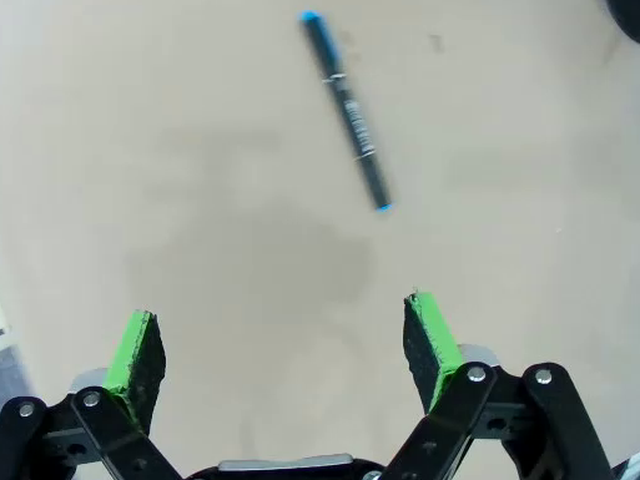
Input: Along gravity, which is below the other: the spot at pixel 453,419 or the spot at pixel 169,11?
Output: The spot at pixel 169,11.
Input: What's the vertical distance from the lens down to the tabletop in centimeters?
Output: 28.3 cm.
